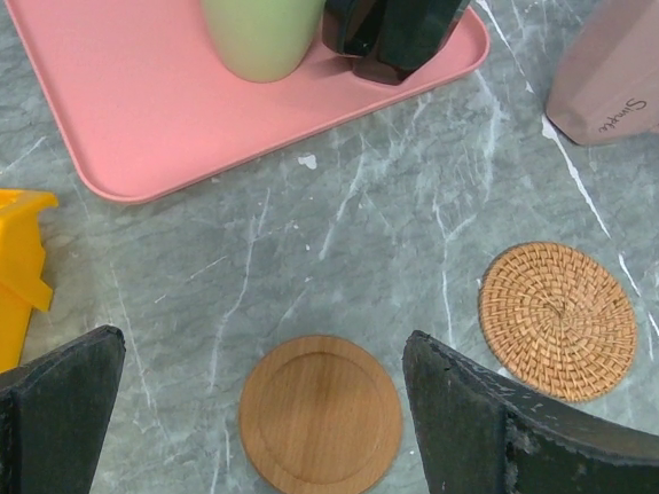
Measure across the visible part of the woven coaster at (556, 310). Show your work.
Physical size ≈ 9.9 cm
Edges: (483, 282), (631, 357)
Size in pixels = √((631 - 483)² + (357 - 282)²) = 166 px
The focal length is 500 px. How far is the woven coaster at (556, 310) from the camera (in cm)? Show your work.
Depth = focal length × physical size / size in pixels = 500 × 9.9 / 166 = 29.8 cm
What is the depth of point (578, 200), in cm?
33.6
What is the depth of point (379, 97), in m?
0.35
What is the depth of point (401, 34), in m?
0.30
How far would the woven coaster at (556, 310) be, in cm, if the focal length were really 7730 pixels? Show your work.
Depth = focal length × physical size / size in pixels = 7730 × 9.9 / 166 = 461.0 cm
